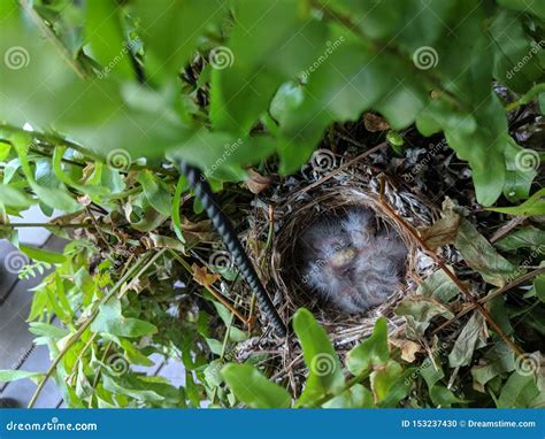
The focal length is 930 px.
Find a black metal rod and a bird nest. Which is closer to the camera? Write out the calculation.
Black metal rod: pixel (230, 243), depth ~ 38.2 cm
Bird nest: pixel (335, 203), depth ~ 52.0 cm
Compare the depths: 38.2 < 52.0
Closer: black metal rod
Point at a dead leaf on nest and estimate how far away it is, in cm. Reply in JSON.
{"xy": [442, 229], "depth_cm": 42.7}
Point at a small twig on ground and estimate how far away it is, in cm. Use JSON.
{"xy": [446, 270], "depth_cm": 42.9}
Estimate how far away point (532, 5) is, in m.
0.336
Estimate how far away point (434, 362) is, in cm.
43.2
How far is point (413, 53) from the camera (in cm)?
31.8
